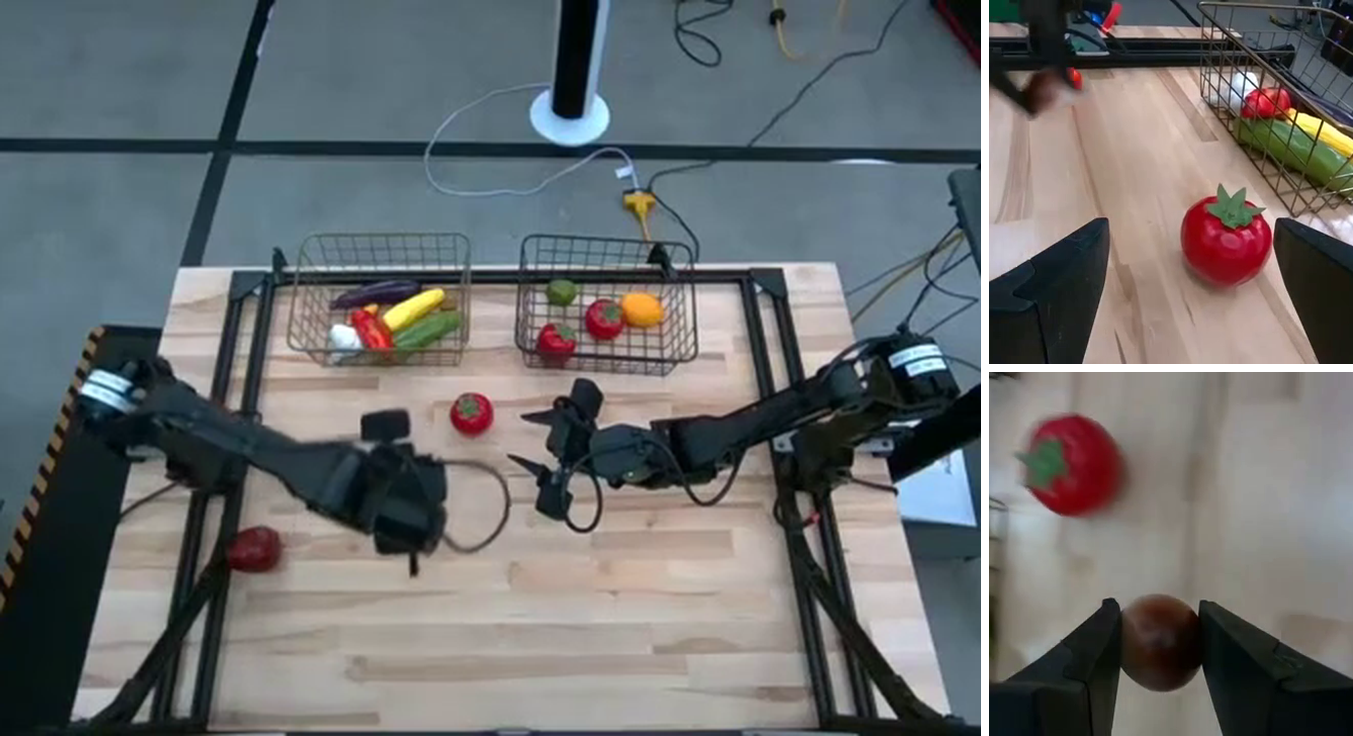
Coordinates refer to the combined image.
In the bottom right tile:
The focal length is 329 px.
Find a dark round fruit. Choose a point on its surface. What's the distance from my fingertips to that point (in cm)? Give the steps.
Where the fingertips would meet: at (1160, 614), depth ≈ 11.0 cm
Dark round fruit: at (1159, 639), depth ≈ 9.4 cm
Forward = object depth - fingertip depth = 9.4 - 11.0 = -1.6 cm
Right of the fingertips ≈ -0.2 cm
Down from the fingertips ≈ 0.5 cm
Total distance = √(forward² + right² + down²) = √((-1.6)² + (-0.2)² + 0.5²) = 1.7 cm
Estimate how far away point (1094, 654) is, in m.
0.069
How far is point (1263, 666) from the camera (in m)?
0.064
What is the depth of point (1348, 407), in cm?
18.4
